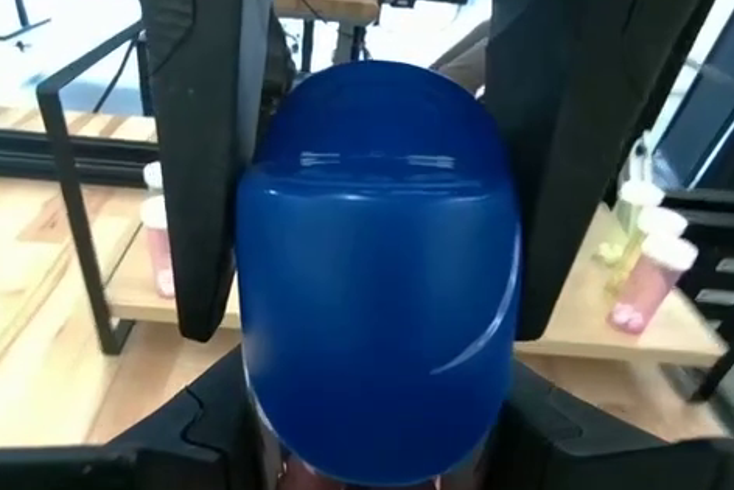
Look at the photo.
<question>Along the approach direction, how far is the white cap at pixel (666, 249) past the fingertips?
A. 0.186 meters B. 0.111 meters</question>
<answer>A.</answer>
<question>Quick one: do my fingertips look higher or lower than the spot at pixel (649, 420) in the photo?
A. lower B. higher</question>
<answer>B.</answer>
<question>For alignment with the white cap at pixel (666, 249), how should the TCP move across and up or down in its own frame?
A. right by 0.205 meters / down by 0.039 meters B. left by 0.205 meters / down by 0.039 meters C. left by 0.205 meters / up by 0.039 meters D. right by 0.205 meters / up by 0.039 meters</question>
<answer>A.</answer>
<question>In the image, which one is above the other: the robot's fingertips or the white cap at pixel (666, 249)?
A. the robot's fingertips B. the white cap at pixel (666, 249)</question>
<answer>B.</answer>
